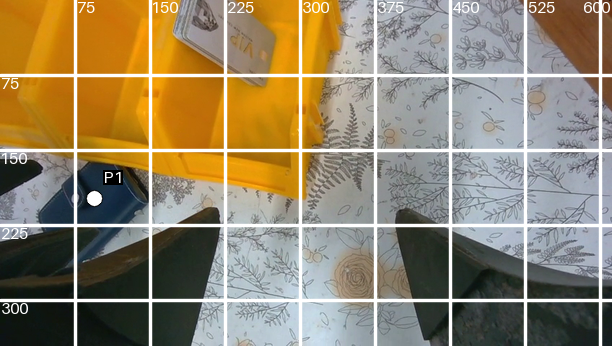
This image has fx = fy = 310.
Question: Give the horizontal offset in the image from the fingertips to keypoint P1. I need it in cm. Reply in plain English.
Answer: 20.8 cm left or so.

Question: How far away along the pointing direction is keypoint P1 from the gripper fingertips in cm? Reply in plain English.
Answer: Around 9.5 cm forward.

